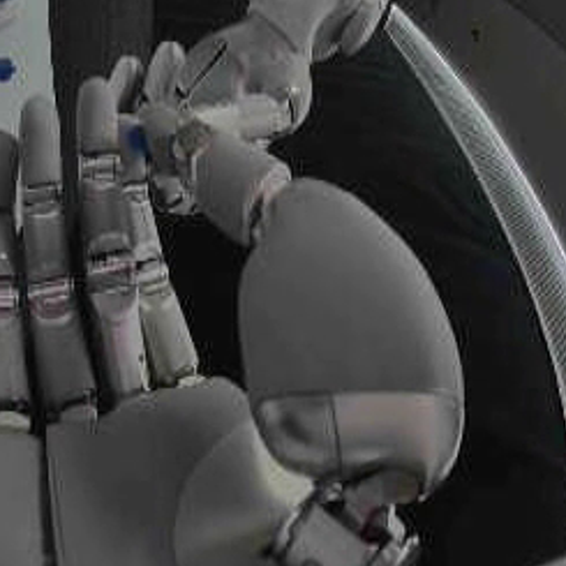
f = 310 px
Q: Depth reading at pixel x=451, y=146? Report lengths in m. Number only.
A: 1.83
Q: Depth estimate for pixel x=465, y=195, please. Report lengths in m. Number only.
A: 1.60
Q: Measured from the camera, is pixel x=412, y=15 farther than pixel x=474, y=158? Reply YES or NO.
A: YES
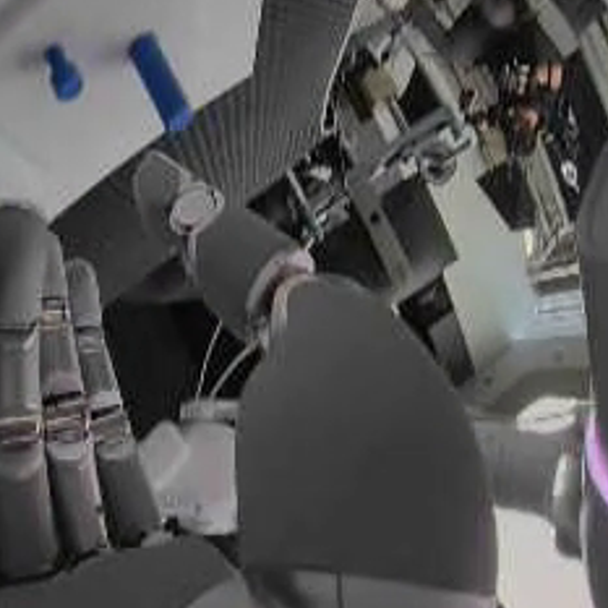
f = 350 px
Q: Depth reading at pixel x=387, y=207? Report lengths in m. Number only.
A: 1.32
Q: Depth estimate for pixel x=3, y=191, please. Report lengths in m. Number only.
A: 0.15
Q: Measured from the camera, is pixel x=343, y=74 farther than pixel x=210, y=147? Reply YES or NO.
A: YES
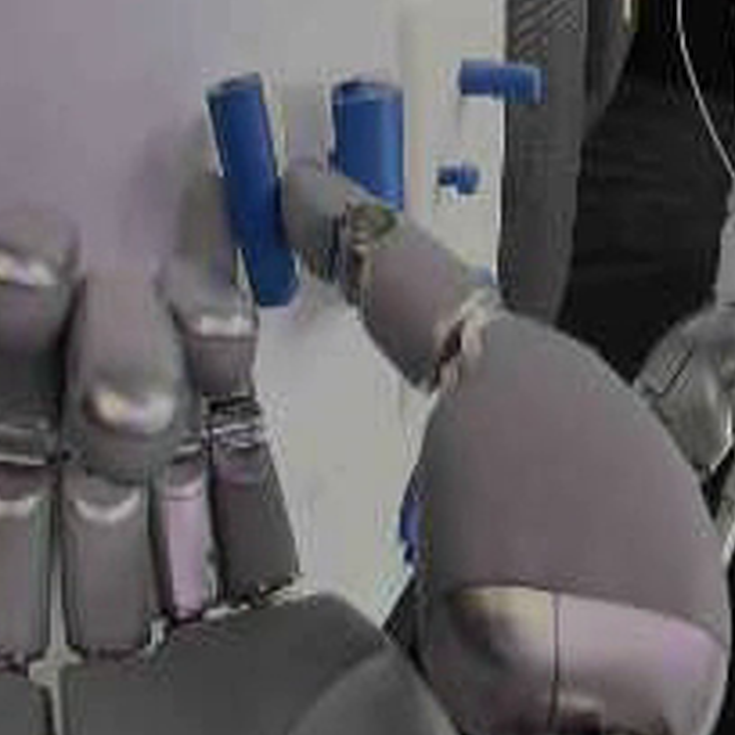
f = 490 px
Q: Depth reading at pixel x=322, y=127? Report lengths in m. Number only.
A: 0.16
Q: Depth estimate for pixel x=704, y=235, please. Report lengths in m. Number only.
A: 1.42
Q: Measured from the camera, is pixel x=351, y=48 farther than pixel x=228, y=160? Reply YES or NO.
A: YES
